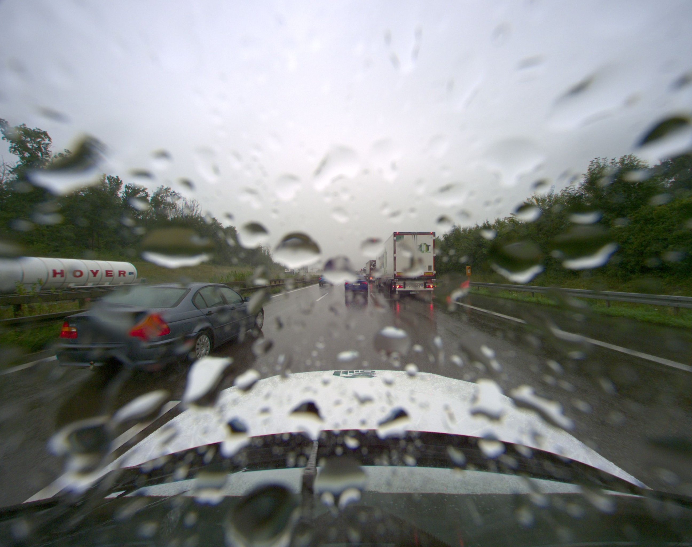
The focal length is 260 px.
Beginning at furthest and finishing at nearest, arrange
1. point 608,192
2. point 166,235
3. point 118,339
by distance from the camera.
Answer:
point 166,235, point 608,192, point 118,339

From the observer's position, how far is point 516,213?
78.0ft

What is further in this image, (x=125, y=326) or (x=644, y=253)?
(x=644, y=253)

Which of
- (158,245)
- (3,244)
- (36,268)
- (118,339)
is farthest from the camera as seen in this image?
(158,245)

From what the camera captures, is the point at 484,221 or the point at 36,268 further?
the point at 484,221

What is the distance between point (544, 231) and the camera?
18.0m

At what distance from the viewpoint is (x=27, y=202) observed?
136ft

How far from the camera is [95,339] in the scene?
325cm

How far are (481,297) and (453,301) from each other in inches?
228

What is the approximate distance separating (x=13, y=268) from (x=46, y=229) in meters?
38.5

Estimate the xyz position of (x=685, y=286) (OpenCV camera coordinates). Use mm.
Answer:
(12344, 544, 9542)

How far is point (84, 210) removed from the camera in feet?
188

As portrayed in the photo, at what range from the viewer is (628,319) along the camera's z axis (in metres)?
8.21

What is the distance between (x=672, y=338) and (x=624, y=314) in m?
1.16

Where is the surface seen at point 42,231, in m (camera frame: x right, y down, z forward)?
(-48.30, -6.21, 40.51)

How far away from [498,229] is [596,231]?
11.0m

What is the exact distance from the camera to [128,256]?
57.6 metres

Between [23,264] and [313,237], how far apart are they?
2979 cm

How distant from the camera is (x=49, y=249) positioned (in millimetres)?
40229

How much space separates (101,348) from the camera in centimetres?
323

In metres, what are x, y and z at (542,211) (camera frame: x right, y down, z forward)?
(14.83, -4.61, 20.08)

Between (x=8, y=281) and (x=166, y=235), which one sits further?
(x=166, y=235)

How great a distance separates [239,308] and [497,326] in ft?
22.1
